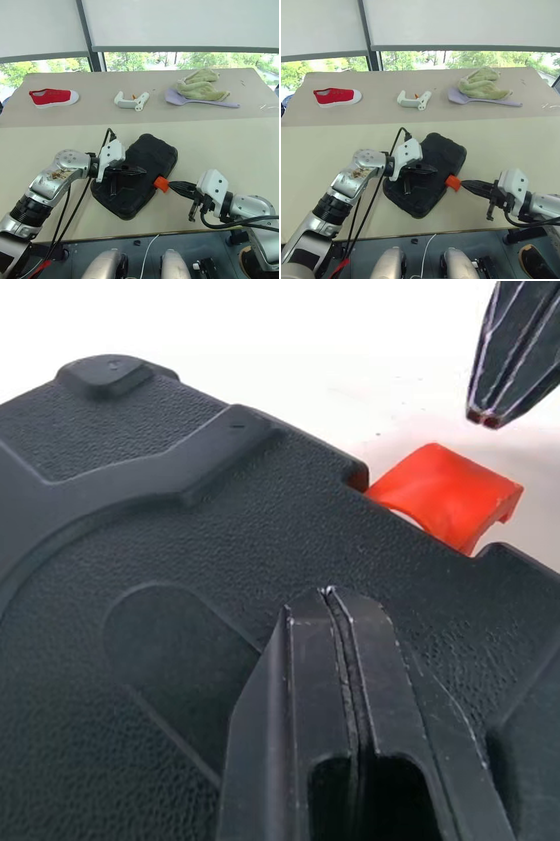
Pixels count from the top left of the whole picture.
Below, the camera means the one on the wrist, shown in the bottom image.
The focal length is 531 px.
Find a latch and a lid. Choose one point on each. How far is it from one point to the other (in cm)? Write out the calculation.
Latch: at (443, 499), depth ≈ 12.5 cm
Lid: at (126, 565), depth ≈ 11.1 cm
Gap across the image ≈ 7.3 cm
Depth gap = 12.5 - 11.1 = 1.4 cm
Distance = sqrt(gap across the image^2 + depth gap^2) = sqrt(7.3^2 + 1.4^2) = 7.4 cm
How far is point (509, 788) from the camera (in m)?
0.08
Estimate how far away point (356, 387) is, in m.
0.23
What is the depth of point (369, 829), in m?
0.06
